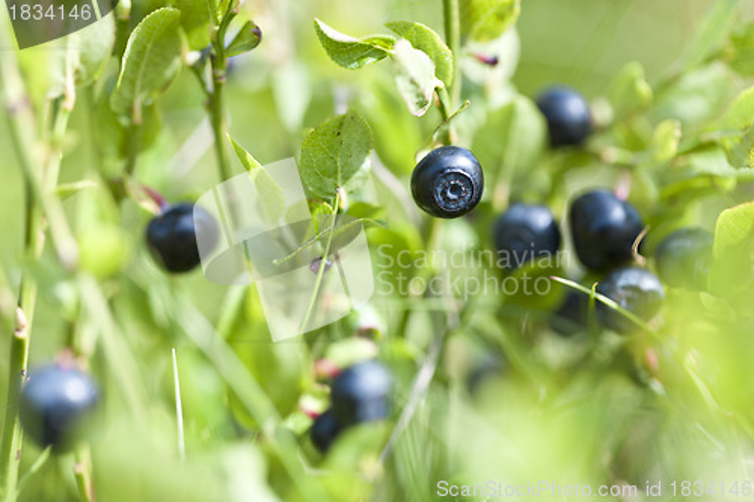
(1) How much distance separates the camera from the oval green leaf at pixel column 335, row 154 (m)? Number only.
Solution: 0.112
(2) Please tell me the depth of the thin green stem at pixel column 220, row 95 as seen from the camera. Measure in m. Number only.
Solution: 0.119
